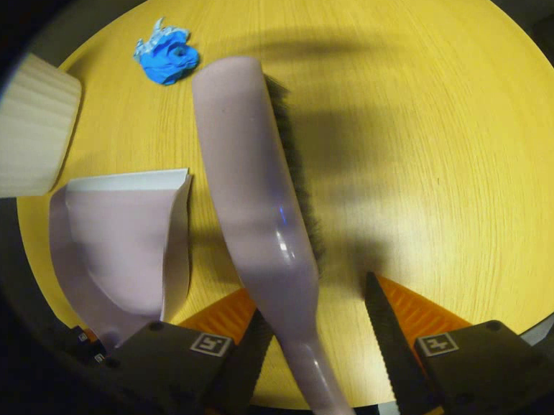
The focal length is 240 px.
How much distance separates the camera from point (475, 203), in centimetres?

I'd say 11.1 cm.

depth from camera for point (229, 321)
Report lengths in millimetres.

Point (229, 321) sits about 100 mm away.

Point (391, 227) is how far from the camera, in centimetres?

Estimated at 12.8 cm.

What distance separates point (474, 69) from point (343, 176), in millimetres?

Roughly 157 mm in a straight line.

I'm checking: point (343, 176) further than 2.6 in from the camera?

yep

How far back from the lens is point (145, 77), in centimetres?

Close to 16.3 cm.

